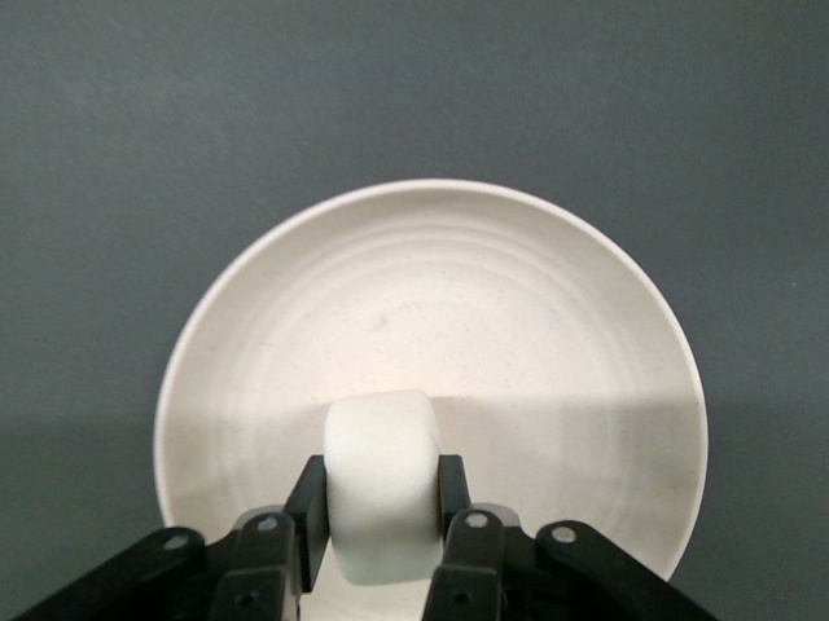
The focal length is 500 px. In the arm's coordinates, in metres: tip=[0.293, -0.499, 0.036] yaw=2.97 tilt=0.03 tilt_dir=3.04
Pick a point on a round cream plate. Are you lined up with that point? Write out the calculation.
Round cream plate: pixel (428, 312)
Where the gripper would land: (387, 505)
Error right in the picture: about 0.016 m
Error up in the picture: about 0.060 m
Picture right, in the arm's axes = (cos(yaw), sin(yaw)) = (cos(2.97), sin(2.97)) = (-0.985, 0.171)
Picture up, in the arm's axes = (-sin(yaw), cos(yaw)) = (-0.171, -0.985)
Move = error right * picture right + error up * picture up = 0.016 * (-0.985, 0.171) + 0.060 * (-0.171, -0.985) = (-0.026, -0.056) m
Goal = tip + move = (0.293, -0.499) + (-0.026, -0.056) = (0.267, -0.555) m
Length of the move = sqrt((-0.026)^2 + (-0.056)^2) = 0.062 m
Lined up (within 0.02 m)? 0.062 >= 0.02, so no
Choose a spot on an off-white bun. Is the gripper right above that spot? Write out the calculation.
Off-white bun: pixel (380, 485)
Where the gripper would land: (387, 505)
Error right in the picture: about -0.001 m
Error up in the picture: about 0.016 m
Picture right, in the arm's axes = (cos(yaw), sin(yaw)) = (cos(2.97), sin(2.97)) = (-0.985, 0.171)
Picture up, in the arm's axes = (-sin(yaw), cos(yaw)) = (-0.171, -0.985)
Move = error right * picture right + error up * picture up = -0.001 * (-0.985, 0.171) + 0.016 * (-0.171, -0.985) = (-0.002, -0.016) m
Goal = tip + move = (0.293, -0.499) + (-0.002, -0.016) = (0.291, -0.515) m
Length of the move = sqrt((-0.002)^2 + (-0.016)^2) = 0.016 m
Lined up (within 0.02 m)? 0.016 < 0.02, so yes
